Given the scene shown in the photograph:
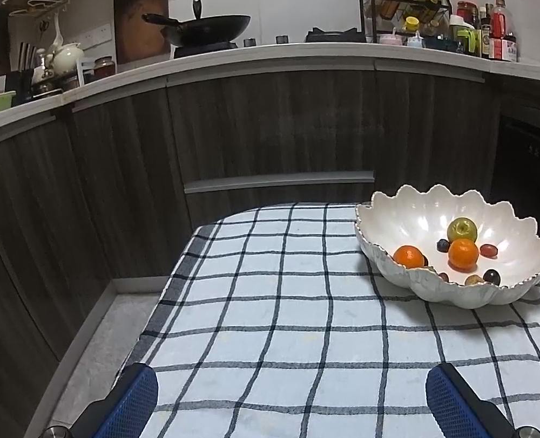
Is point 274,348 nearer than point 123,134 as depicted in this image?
Yes

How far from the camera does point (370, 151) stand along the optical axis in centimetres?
94.3

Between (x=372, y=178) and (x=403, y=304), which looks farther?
(x=372, y=178)

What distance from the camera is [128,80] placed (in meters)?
0.854

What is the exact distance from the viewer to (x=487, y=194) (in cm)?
93.0

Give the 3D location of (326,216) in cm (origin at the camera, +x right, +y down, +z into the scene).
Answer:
(10.1, -0.5, 58.7)

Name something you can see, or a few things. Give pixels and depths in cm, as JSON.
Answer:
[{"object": "white scalloped ceramic bowl", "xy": [501, 224], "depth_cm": 43.2}, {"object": "checked blue-and-white tablecloth", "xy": [296, 348], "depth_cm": 31.8}]

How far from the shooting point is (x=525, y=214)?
727mm

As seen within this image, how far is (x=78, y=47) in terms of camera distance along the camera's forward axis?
1.192 meters

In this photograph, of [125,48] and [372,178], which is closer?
[372,178]

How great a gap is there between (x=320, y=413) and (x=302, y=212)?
413 millimetres

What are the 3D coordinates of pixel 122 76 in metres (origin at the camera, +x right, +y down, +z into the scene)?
(-0.433, -0.434, 0.846)

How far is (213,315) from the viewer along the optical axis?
14.66 inches

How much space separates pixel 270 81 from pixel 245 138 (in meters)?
0.181

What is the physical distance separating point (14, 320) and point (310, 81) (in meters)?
1.016

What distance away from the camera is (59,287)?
2.839ft

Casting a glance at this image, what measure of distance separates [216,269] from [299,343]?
182 millimetres

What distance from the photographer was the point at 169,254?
3.695ft
